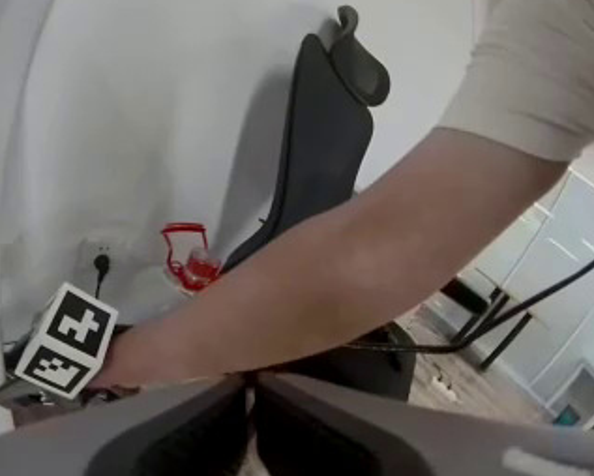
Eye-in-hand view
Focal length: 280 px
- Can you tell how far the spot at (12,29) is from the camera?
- 8.9 centimeters
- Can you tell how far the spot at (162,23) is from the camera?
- 37.3 centimeters
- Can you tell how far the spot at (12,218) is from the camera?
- 34.1 centimeters
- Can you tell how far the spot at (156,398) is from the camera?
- 7.7 centimeters
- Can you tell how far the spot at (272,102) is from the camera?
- 67.2 centimeters
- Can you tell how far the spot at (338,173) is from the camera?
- 82.4 centimeters
